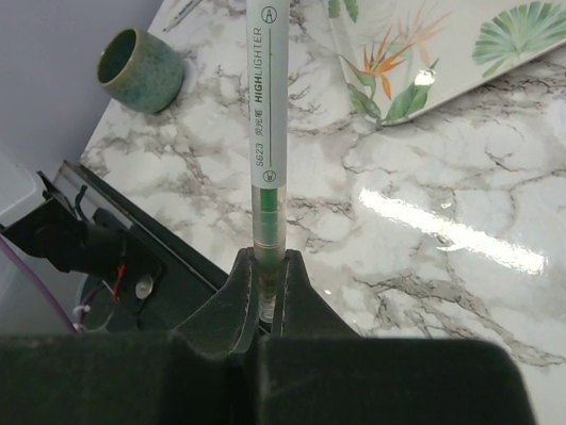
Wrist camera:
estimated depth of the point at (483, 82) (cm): 32.5
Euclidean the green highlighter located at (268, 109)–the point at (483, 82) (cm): 28.4
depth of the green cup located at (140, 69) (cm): 54.1
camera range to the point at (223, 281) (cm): 44.0
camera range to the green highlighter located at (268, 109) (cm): 10.5
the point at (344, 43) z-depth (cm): 42.9
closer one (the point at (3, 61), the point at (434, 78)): point at (434, 78)
